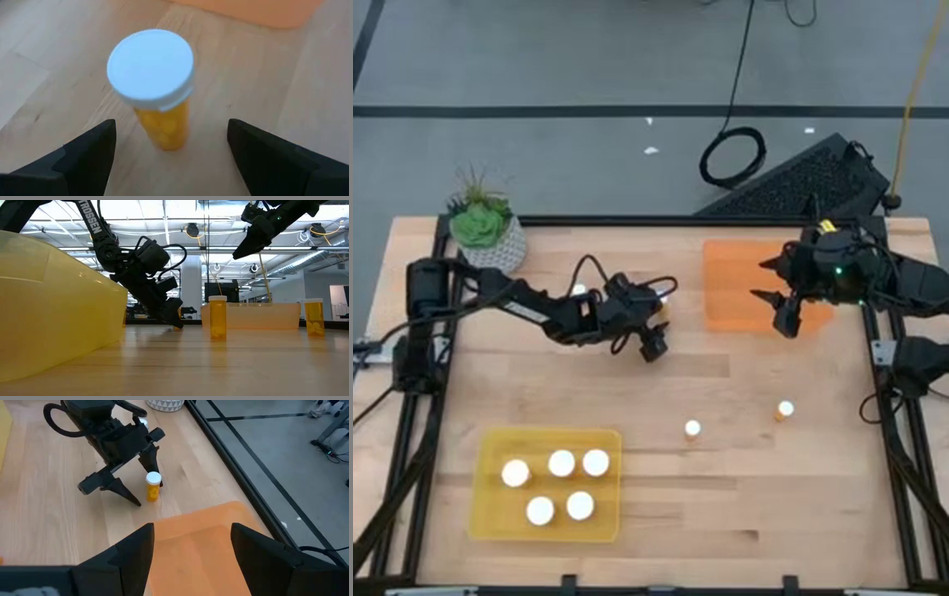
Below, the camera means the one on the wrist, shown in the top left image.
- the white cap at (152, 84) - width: 0.025 m
